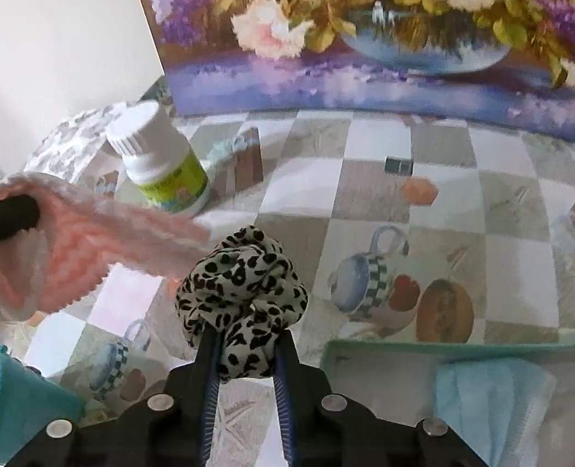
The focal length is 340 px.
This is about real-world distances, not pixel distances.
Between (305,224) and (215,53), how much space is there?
0.234 meters

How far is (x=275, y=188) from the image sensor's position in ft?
0.964

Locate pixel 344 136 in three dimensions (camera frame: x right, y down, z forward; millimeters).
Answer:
(58, -95, 317)

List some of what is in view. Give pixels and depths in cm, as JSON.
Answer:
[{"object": "leopard-print scrunchie", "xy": [242, 281], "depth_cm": 12.1}, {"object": "teal plastic case", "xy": [2, 401], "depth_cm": 12.7}, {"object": "checkered tablecloth", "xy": [372, 189], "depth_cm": 26.9}, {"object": "light green box", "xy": [400, 349], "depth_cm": 16.9}, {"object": "blue face mask", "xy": [492, 401], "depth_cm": 12.9}]

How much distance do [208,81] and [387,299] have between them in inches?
12.54

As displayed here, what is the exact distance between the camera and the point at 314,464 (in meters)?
0.066

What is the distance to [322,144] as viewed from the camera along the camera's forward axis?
1.037 feet

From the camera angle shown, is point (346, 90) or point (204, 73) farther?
point (204, 73)

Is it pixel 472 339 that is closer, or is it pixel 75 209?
pixel 75 209

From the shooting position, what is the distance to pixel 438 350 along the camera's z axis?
16.1cm

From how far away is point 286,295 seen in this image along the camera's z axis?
128 mm

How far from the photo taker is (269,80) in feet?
1.136

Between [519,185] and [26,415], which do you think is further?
[519,185]

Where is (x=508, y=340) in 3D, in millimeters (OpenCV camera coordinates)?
(146, 65, 175)

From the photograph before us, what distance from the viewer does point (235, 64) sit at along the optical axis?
34.3 centimetres

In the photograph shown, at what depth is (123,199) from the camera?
0.337 metres

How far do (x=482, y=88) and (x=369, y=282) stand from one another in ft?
0.768

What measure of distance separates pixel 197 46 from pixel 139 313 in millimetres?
301
